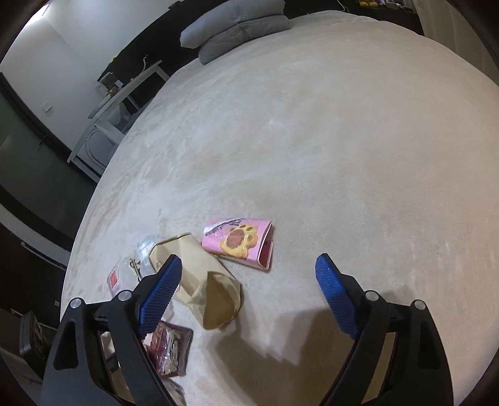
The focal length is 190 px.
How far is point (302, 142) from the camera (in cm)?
21.1
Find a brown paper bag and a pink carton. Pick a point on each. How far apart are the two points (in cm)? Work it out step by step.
Brown paper bag: at (208, 289), depth ≈ 14.3 cm
Pink carton: at (241, 240), depth ≈ 15.6 cm
Difference across the image ≈ 4.8 cm
Depth difference = 15.6 − 14.3 = 1.3 cm
Total distance = √(difference across the image² + depth difference²) = √(4.8² + 1.3²) = 5.0 cm
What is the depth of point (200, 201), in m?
0.242
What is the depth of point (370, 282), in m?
0.115
